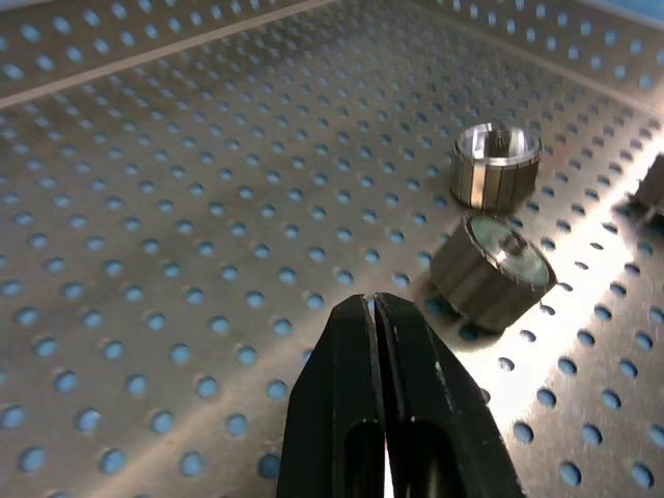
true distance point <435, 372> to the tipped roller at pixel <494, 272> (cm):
7
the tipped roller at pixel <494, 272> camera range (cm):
13
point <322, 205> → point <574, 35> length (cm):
22
